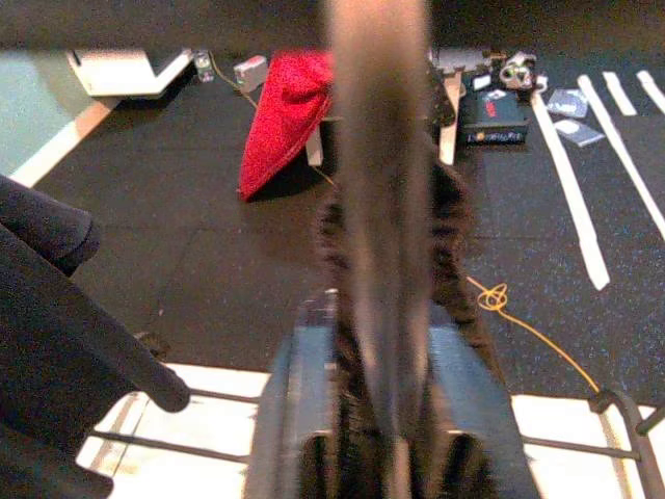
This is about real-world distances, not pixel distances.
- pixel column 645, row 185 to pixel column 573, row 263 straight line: 0.422 metres
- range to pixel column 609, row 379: 0.862 metres
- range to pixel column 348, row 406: 0.069 metres
